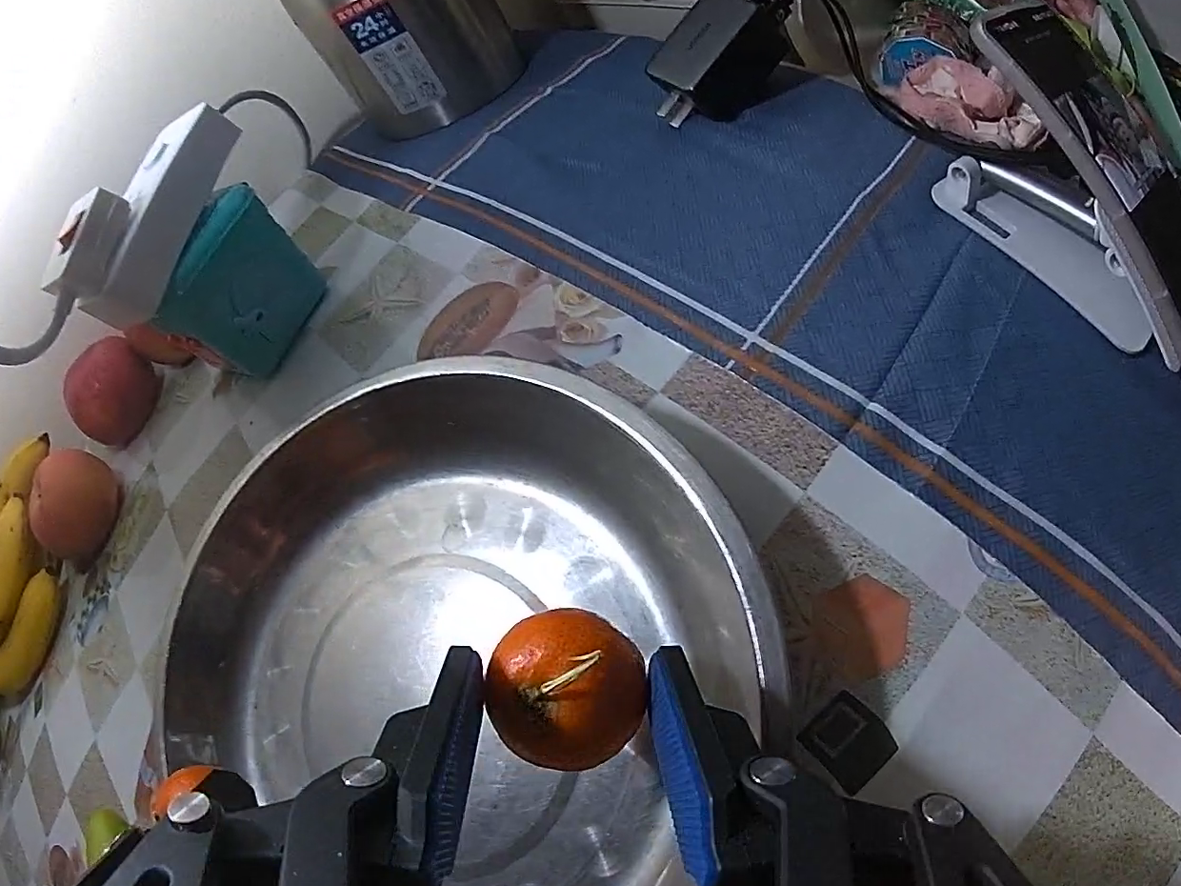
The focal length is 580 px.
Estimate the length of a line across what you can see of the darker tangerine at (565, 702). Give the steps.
True size ≈ 3.5 cm
Edges: (565, 608), (565, 771)
Apparent size = 771 - 608 = 163 px
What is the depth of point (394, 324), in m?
0.26
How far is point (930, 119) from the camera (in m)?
0.18
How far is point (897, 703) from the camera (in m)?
0.14
